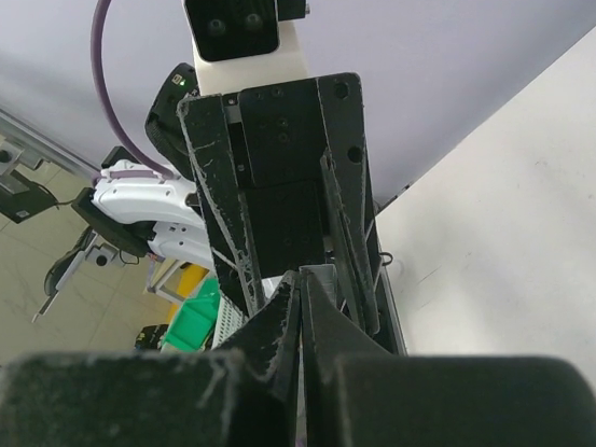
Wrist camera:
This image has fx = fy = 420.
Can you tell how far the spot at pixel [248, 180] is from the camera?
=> 8.3 inches.
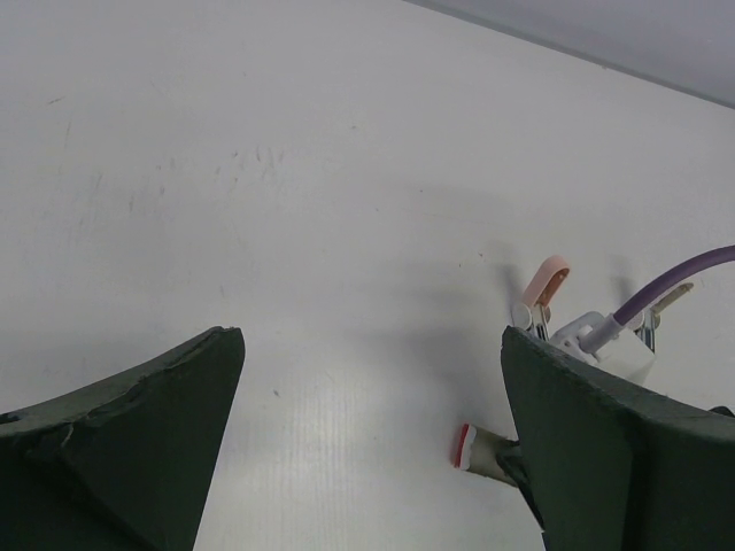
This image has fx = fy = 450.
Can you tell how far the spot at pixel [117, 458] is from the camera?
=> 3.2 inches.
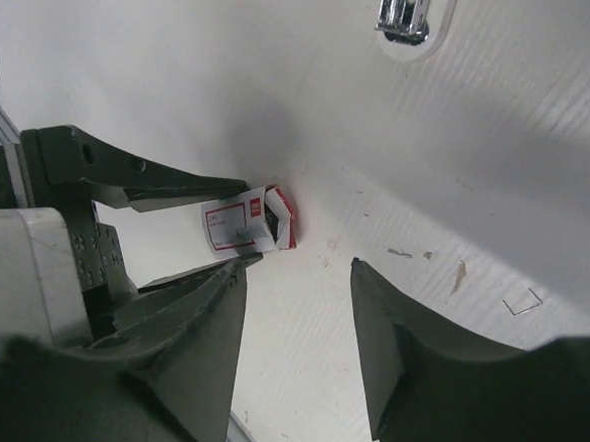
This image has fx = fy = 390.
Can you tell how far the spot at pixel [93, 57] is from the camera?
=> 13.5 inches.
